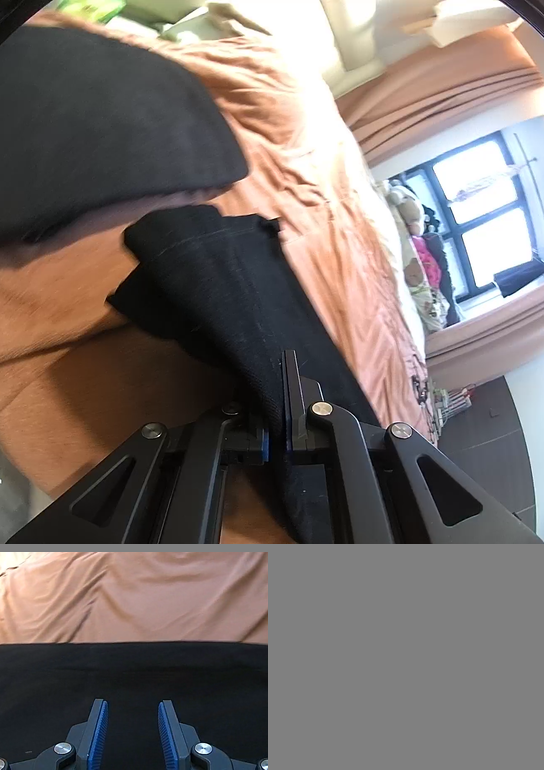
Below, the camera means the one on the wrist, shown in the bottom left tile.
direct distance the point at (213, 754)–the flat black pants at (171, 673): 17.9 cm.
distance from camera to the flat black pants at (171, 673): 25.3 cm.
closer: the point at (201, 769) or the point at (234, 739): The point at (201, 769).
